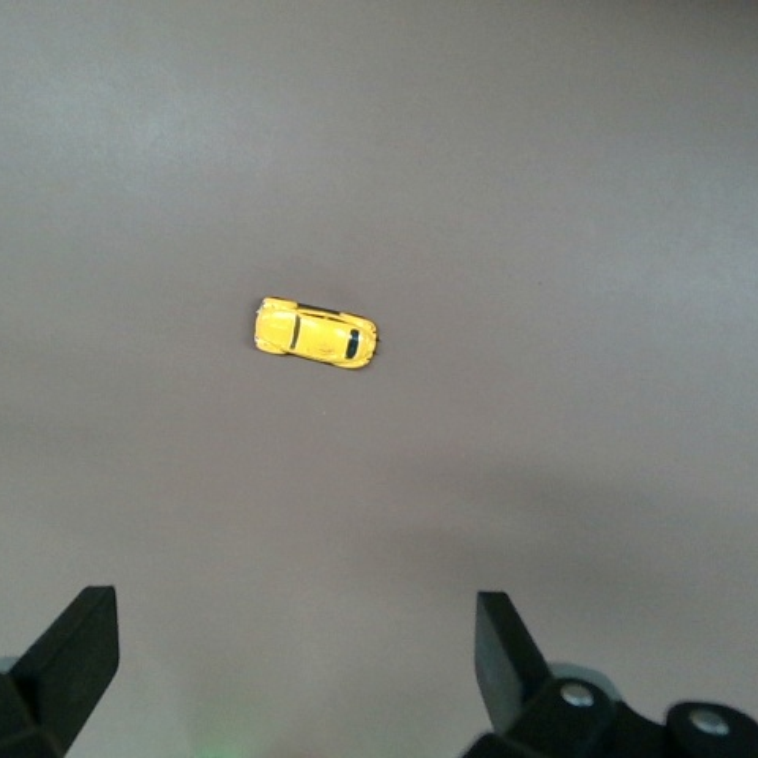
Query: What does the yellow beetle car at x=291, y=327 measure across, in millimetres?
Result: I'd estimate 45 millimetres.
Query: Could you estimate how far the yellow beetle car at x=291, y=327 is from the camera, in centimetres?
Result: Roughly 52 centimetres.
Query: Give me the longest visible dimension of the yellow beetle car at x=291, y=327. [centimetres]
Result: 11 centimetres, roughly.
